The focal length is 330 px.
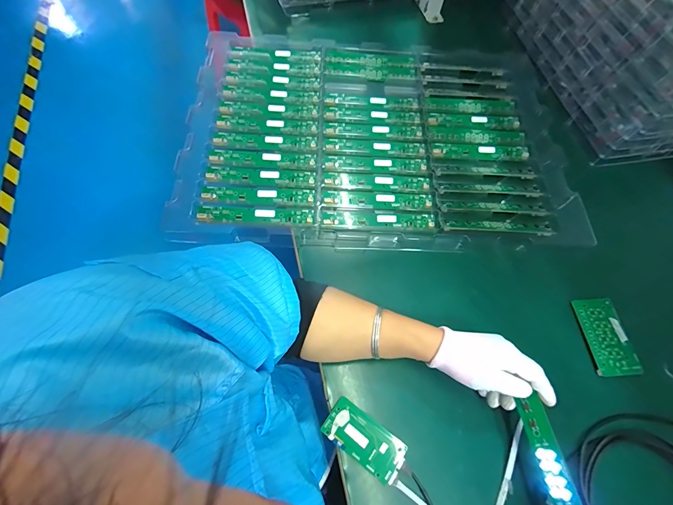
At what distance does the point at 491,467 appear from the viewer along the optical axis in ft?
1.285

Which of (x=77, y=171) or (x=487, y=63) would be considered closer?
(x=487, y=63)

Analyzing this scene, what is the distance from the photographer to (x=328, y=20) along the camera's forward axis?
76.4 cm

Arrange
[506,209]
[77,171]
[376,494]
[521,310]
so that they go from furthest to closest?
[77,171] → [506,209] → [521,310] → [376,494]

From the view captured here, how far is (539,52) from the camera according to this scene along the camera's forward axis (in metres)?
0.677

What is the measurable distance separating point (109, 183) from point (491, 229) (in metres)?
1.650

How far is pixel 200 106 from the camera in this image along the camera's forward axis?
0.577 meters

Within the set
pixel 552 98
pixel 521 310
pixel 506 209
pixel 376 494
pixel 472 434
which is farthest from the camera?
pixel 552 98

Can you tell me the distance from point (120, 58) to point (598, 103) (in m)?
2.006

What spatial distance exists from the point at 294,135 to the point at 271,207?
0.151m

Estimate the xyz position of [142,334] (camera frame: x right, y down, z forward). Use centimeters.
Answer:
(-10.8, 4.6, 18.3)

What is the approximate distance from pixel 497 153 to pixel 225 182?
0.473 meters

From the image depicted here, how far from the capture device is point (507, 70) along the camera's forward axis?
675 millimetres

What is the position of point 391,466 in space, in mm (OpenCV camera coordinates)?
(63, 246, 379)

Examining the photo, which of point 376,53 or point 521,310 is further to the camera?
point 376,53

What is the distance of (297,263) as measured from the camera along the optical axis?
1.643 feet

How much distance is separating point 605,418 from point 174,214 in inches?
25.53

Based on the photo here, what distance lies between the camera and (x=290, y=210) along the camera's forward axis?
517mm

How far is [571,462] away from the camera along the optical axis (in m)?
0.399

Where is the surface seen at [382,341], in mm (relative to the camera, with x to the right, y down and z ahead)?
(55, 108, 400)

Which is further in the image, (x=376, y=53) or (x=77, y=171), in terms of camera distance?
(x=77, y=171)

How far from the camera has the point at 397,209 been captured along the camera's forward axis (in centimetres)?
52.9

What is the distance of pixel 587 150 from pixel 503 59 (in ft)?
0.847
